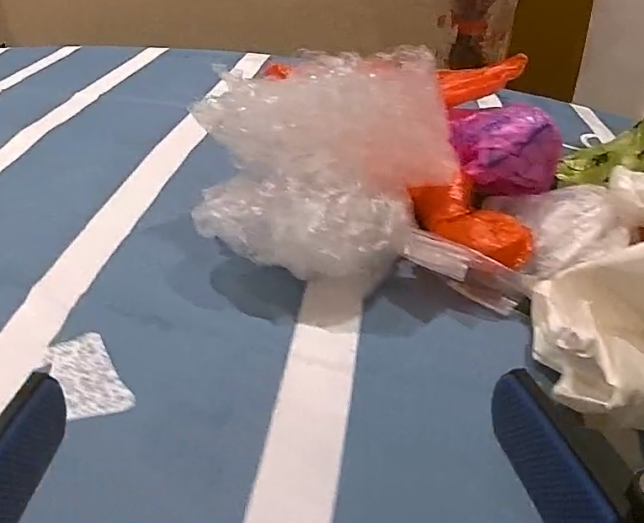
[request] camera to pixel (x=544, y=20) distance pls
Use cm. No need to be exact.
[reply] Around 88 cm.
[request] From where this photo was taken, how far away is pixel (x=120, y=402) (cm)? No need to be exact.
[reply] Around 19 cm.
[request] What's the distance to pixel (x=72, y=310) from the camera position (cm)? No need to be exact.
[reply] Around 22 cm.
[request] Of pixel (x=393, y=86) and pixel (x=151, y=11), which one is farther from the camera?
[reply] Pixel (x=151, y=11).
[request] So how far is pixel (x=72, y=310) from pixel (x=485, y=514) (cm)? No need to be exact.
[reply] Around 20 cm.
